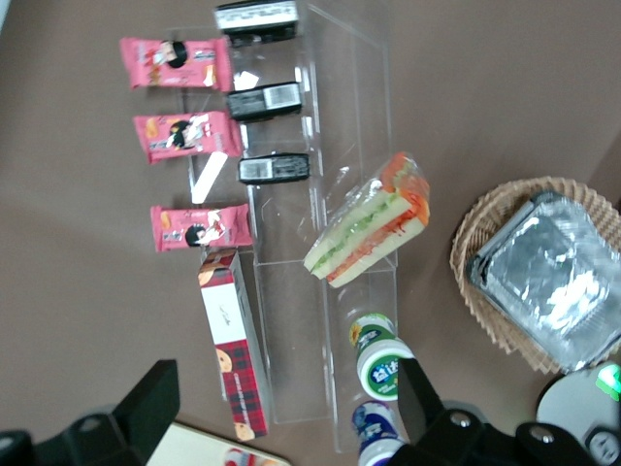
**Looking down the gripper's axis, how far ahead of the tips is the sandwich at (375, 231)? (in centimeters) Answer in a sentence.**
Measured along the approach axis, the fingertips are short of the sandwich at (375, 231) by 15.8 centimeters.

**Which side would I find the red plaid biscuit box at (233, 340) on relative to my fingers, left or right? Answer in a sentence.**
In the photo, the red plaid biscuit box at (233, 340) is found to the left of the gripper.

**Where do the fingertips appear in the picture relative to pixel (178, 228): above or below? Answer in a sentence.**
The fingertips appear below pixel (178, 228) in the picture.

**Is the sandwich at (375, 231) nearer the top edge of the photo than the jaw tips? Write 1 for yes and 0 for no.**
1.

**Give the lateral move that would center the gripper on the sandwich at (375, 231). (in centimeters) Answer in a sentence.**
The left/right displacement of the sandwich at (375, 231) relative to the tool tip is 5.8 centimeters to the right.

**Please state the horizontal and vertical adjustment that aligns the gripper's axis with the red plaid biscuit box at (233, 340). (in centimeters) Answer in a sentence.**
Move the gripper 9.1 centimeters to the left and 11.4 centimeters down.

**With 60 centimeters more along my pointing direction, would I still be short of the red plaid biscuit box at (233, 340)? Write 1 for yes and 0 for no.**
0

